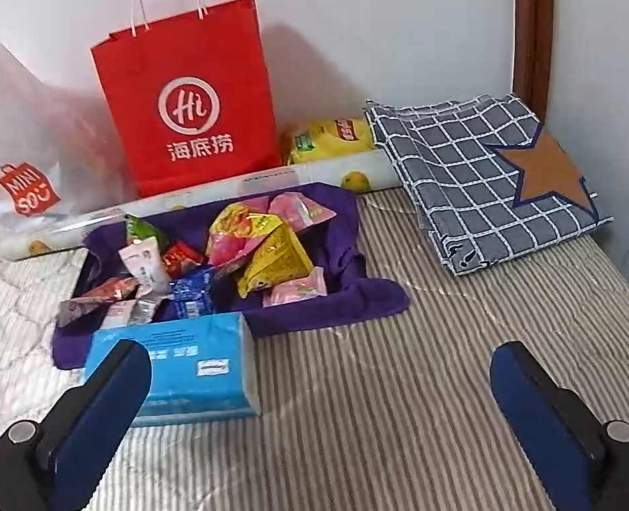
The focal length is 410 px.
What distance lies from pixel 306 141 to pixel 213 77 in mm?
183

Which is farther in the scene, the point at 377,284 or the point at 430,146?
the point at 430,146

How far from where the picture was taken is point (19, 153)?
457 millimetres

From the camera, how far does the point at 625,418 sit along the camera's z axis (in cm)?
27.7

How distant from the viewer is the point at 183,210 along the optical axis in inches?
21.25

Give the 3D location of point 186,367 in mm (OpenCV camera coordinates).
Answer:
(-106, 94, 322)

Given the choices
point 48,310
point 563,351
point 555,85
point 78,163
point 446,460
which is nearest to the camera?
point 446,460

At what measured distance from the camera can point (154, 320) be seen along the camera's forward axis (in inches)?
17.17

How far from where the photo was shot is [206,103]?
1.676 feet

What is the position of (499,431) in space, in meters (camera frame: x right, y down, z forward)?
(0.156, 0.152, 0.303)

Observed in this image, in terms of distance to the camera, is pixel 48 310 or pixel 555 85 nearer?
pixel 48 310

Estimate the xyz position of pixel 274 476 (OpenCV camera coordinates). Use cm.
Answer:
(-3.3, 18.2, 30.2)

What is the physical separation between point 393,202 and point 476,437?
0.34 metres

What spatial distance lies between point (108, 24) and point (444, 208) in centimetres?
57.1

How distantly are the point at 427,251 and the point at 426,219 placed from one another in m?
0.04

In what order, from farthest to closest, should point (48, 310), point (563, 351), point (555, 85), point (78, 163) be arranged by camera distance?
point (555, 85) → point (78, 163) → point (48, 310) → point (563, 351)

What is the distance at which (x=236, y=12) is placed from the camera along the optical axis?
42.8cm

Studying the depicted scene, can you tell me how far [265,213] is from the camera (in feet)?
1.59

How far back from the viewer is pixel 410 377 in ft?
1.18

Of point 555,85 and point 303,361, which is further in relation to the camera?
point 555,85

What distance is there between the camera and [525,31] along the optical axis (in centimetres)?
57.7

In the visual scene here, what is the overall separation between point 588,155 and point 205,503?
0.71 metres

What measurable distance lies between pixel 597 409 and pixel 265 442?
0.30 m
